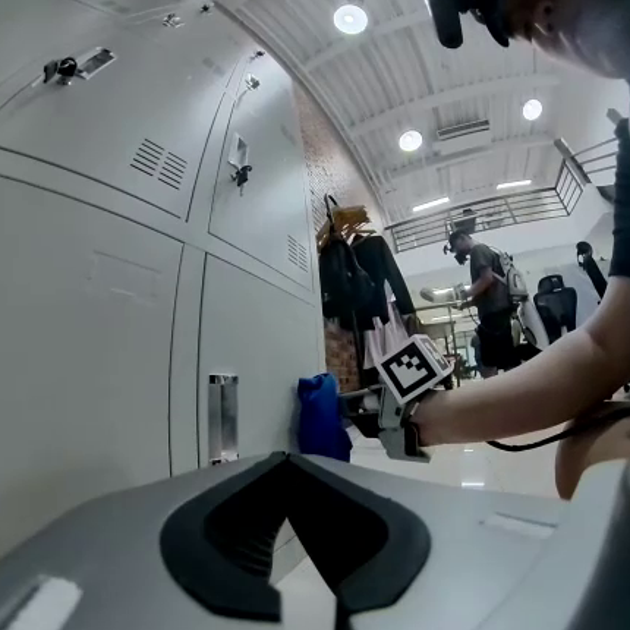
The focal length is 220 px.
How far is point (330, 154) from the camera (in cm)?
268.9
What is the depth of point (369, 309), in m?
1.428
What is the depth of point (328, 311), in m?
1.173
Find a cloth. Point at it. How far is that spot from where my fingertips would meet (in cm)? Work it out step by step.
Where the fingertips would meet: at (301, 451), depth ~ 11.0 cm
Cloth: at (321, 415), depth ~ 31.2 cm
Ahead = object depth - fingertip depth = 31.2 - 11.0 = 20.2 cm
Right of the fingertips ~ 4.3 cm
Down from the fingertips ~ 4.2 cm
Straight-line distance = sqrt(ahead**2 + right**2 + down**2) = sqrt(20.2**2 + 4.3**2 + 4.2**2) = 21.1 cm
